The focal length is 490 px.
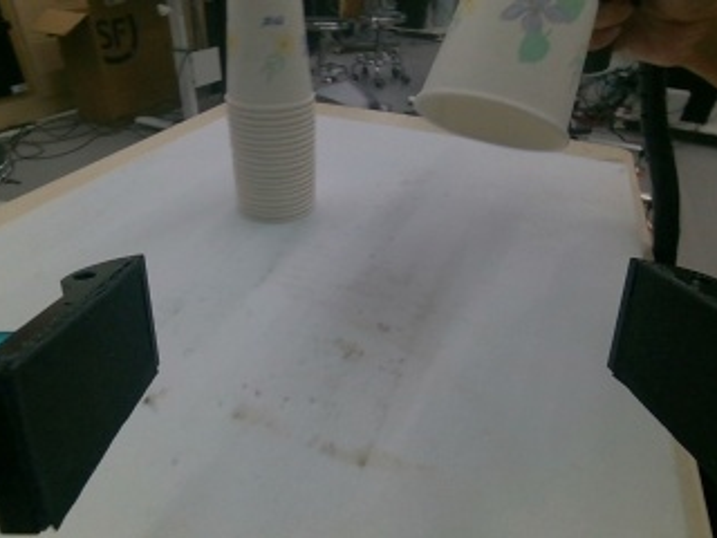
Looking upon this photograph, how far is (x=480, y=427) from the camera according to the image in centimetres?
25.5

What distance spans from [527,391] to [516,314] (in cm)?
6.9

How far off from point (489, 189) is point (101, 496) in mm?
423

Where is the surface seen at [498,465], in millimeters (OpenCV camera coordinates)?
(67, 95, 237)

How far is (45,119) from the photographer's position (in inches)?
94.52

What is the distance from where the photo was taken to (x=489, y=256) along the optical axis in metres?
0.394

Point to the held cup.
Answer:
[509, 61]

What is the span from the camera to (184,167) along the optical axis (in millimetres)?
517

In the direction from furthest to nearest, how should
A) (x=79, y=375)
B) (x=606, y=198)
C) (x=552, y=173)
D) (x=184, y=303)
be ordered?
(x=552, y=173) > (x=606, y=198) > (x=184, y=303) > (x=79, y=375)

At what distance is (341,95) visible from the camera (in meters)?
2.141

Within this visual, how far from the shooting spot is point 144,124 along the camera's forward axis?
240.2 cm

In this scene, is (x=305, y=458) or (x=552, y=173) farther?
(x=552, y=173)

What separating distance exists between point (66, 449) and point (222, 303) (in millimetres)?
270

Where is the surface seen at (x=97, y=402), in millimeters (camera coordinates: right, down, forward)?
(-39, 20, 70)

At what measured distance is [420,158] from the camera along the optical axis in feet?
1.864

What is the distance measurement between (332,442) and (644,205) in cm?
42.0

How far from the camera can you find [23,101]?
2254 mm

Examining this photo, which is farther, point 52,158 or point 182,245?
point 52,158
